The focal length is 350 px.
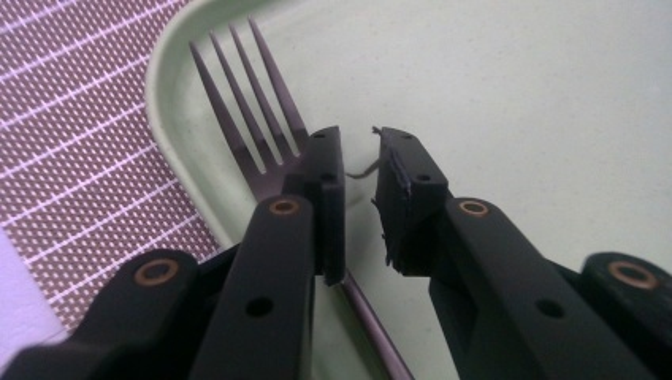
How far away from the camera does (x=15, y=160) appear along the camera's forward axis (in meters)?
0.095

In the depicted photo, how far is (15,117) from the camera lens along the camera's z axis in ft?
0.313

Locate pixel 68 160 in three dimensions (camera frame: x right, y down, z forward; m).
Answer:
(-0.077, -0.009, 0.098)

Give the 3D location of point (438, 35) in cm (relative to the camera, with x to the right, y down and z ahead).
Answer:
(3.6, -5.5, 12.2)

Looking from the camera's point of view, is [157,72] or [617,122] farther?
[617,122]

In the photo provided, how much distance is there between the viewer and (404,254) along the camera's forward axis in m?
0.083

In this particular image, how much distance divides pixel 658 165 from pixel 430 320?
0.379 feet

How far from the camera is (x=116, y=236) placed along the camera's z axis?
0.099 m

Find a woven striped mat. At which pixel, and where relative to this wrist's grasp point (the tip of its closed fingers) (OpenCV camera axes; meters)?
[72, 159], offset (-0.080, -0.004, -0.010)

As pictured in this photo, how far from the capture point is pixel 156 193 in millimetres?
102

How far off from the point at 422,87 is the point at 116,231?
0.351 feet

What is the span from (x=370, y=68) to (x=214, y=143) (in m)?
0.056

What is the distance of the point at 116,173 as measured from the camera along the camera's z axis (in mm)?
100

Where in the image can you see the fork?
[274, 182]

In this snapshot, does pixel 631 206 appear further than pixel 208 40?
Yes

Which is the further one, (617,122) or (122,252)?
(617,122)

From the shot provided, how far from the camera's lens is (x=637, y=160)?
13.7 cm

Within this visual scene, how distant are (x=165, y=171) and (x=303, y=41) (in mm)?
60

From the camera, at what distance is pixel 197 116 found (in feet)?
0.336
